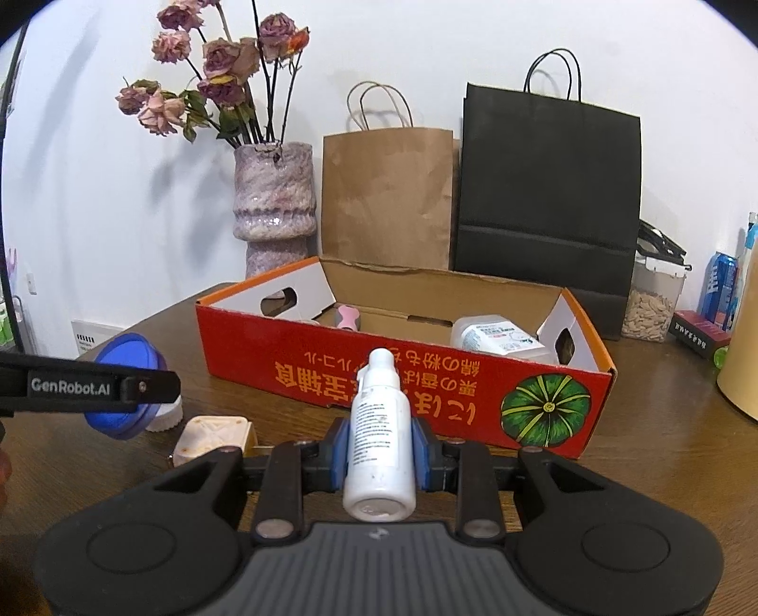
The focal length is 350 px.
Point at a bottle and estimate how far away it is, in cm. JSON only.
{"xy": [380, 482], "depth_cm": 10.6}
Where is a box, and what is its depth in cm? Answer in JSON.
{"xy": [261, 343], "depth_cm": 25.6}
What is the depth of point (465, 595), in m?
0.040
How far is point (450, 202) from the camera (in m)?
0.450
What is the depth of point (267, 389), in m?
0.276
